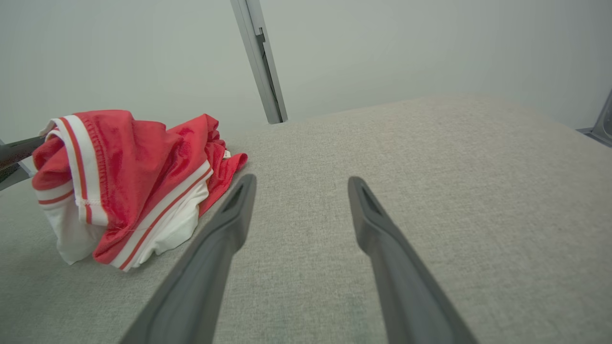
Relative to the camera, the garment at (129, 181) sits at a depth of 18.5 cm.
Between pixel (409, 34) and pixel (80, 206), the one that lies farther from the camera is pixel (409, 34).
From pixel (73, 264) to the garment at (129, 181) it is 12.5 cm.
Relative to pixel (296, 258), pixel (424, 112) is further back by 16.4 cm.
Between pixel (209, 94) and pixel (278, 59), the distance is 22.8 cm.
The camera is separated from pixel (278, 59) by 62.2 cm.
The nearer to the camera, of pixel (73, 264) and pixel (209, 94), is pixel (73, 264).
